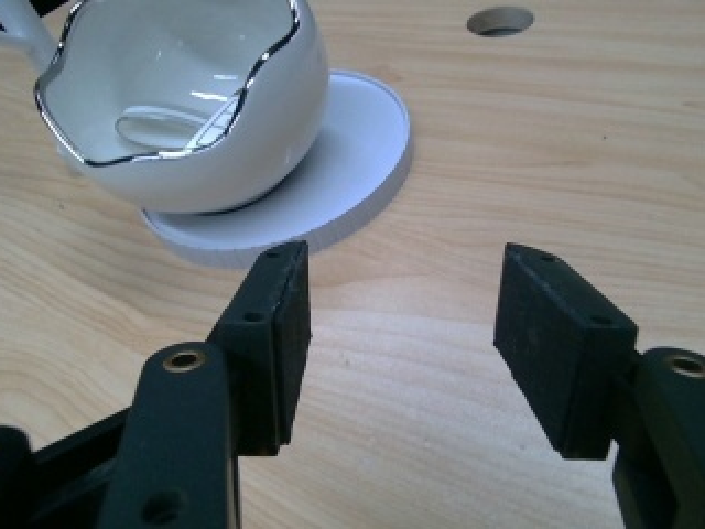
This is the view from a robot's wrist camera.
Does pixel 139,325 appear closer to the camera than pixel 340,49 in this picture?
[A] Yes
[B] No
[A]

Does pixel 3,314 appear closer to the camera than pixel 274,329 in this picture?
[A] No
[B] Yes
[A]

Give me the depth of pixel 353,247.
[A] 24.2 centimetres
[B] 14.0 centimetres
[A]

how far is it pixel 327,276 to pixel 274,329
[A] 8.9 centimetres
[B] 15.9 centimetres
[B]

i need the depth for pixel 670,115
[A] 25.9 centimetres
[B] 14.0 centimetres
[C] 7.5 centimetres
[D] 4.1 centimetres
[A]

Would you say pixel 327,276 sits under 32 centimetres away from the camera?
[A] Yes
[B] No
[A]

